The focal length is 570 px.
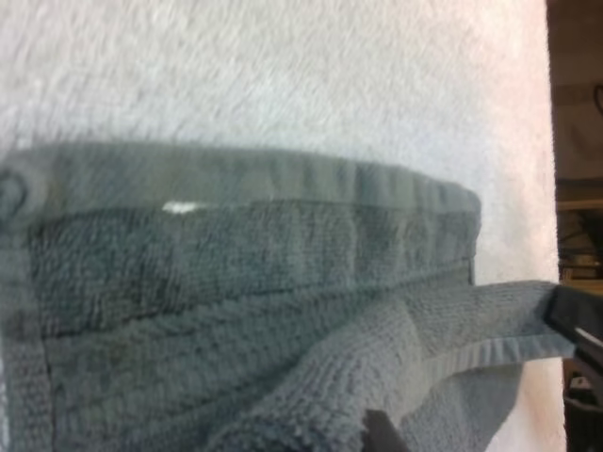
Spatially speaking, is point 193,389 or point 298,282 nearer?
point 193,389

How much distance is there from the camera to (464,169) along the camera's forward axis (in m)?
0.335

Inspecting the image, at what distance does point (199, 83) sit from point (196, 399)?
0.088 metres

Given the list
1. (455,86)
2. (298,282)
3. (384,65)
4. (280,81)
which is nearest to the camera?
(298,282)

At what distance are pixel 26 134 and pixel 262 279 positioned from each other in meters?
0.056

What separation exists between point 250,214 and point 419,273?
93mm

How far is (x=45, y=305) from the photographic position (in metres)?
0.086

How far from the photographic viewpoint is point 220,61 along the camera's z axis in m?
0.166

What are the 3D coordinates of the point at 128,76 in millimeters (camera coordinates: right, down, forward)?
(-44, -38, 139)

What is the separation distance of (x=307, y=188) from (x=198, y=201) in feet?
0.120

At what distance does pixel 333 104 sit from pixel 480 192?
17.3 centimetres

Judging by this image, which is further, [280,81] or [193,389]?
[280,81]

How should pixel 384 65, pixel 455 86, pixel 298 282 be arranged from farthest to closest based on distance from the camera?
1. pixel 455 86
2. pixel 384 65
3. pixel 298 282

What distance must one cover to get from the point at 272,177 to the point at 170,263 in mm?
41

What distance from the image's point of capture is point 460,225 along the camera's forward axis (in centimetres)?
32.5

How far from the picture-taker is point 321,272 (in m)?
0.143

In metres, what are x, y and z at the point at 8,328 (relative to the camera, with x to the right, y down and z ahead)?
(-0.044, 0.013, 0.083)

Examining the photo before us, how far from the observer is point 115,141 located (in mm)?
134

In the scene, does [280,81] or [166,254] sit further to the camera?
[280,81]

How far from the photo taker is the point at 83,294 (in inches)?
3.54

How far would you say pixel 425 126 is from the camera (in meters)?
0.289

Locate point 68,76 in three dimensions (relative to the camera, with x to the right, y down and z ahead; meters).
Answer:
(-0.053, -0.035, 0.125)

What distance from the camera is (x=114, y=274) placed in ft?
0.308
